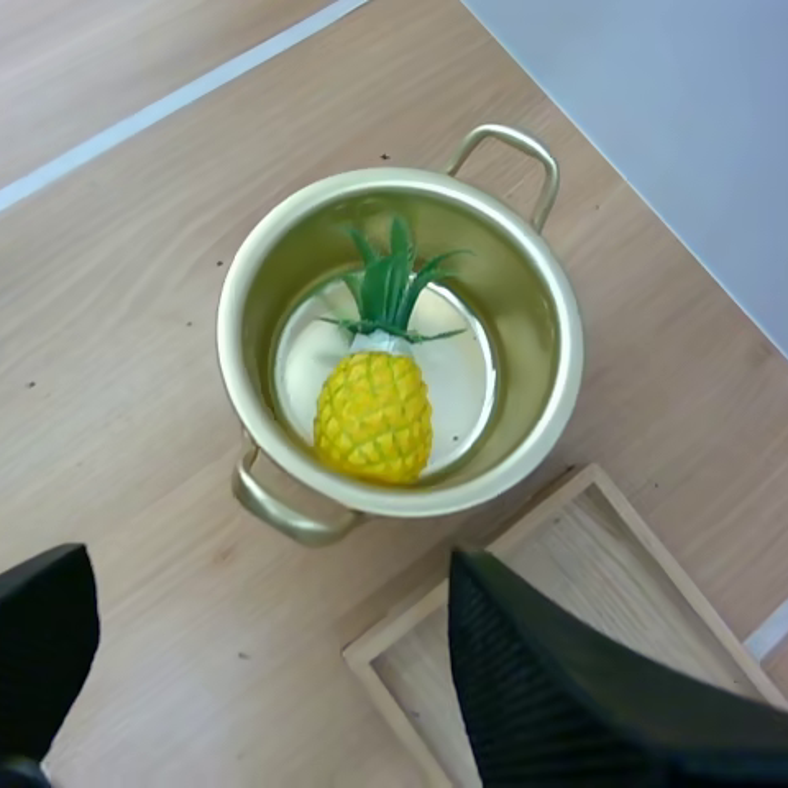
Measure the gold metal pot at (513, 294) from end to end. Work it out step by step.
Real size ~ 16.1 cm
Edges: (221, 362), (576, 308)
Apparent size = sqrt((576 - 221)**2 + (362 - 308)**2) = 359 px
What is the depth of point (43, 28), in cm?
39.4
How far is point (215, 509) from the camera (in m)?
0.33
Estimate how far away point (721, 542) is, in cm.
34.4
